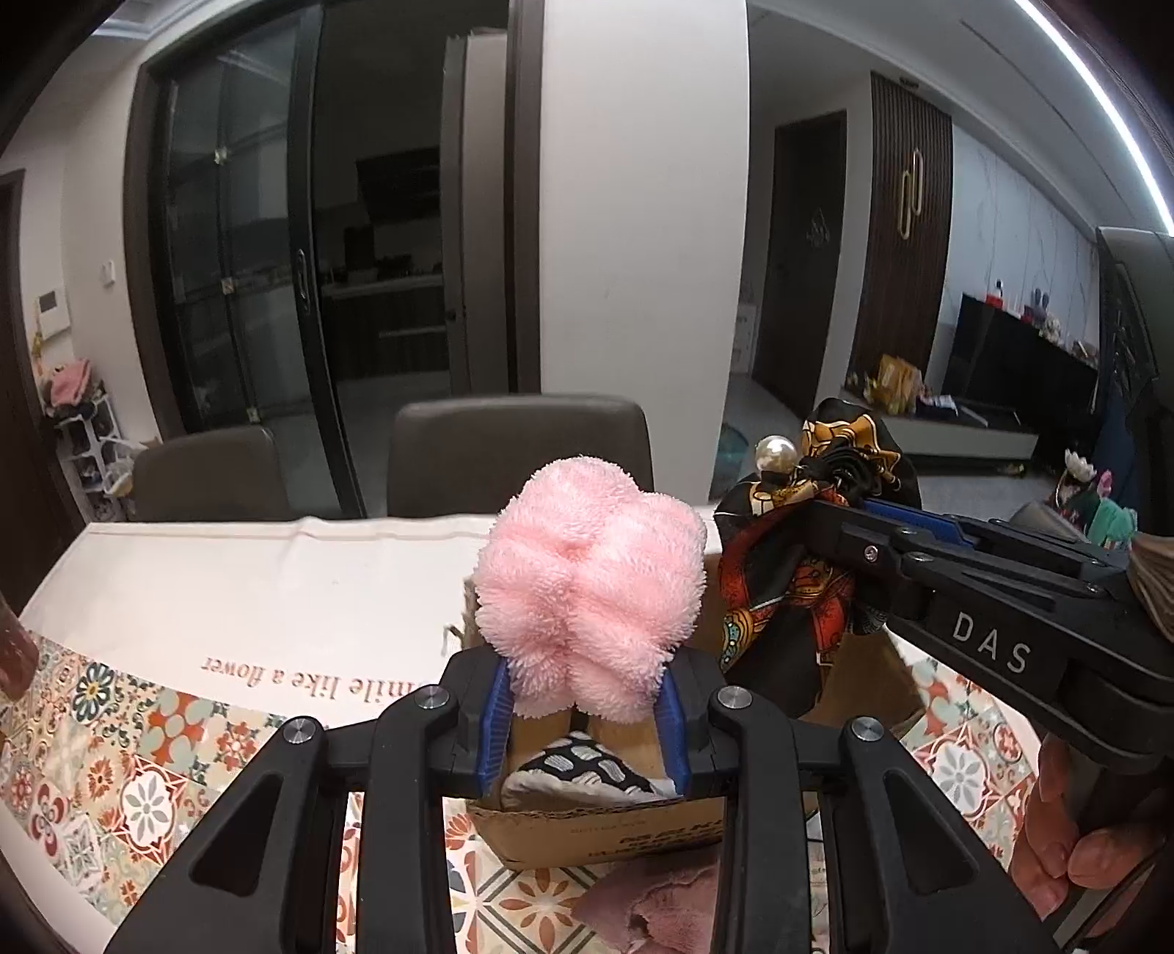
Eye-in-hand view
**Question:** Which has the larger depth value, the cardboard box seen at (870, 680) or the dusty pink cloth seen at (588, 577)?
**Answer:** The cardboard box.

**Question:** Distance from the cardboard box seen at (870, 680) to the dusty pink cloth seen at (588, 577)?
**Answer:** Roughly 232 millimetres.

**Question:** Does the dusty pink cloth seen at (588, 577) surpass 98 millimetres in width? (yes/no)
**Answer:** No.

